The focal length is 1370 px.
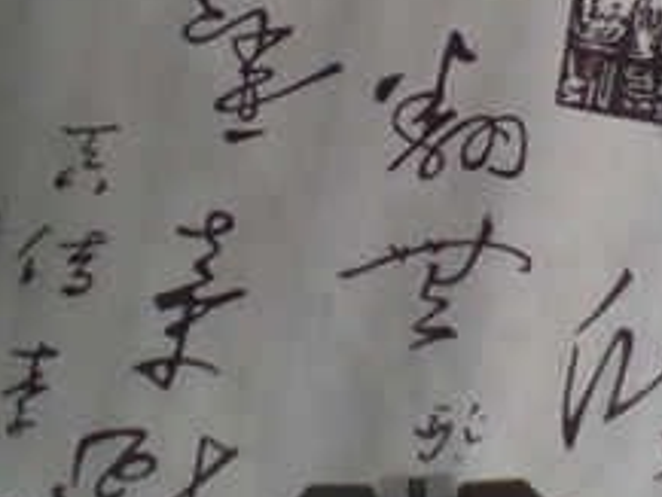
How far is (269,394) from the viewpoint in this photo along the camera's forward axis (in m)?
0.34

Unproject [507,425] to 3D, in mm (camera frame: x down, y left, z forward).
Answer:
(43, -44, 341)

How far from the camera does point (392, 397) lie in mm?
342

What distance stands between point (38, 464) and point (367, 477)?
0.263ft

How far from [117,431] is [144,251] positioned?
0.04 metres

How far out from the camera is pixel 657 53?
33.1 centimetres

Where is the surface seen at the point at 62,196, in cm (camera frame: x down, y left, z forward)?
(-1.3, 6.6, 34.5)

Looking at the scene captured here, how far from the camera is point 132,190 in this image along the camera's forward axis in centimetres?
34.4

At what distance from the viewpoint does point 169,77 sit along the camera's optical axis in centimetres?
34.1

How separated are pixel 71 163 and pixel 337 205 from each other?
66mm

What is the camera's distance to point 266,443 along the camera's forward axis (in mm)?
345

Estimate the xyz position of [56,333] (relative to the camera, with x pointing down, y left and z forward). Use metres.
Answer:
(0.020, 0.067, 0.347)

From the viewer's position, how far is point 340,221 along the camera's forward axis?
340 mm

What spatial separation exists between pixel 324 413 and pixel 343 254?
0.04 m

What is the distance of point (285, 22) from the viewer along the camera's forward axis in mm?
338

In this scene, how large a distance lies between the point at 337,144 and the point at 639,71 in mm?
77

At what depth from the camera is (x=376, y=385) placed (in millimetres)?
342
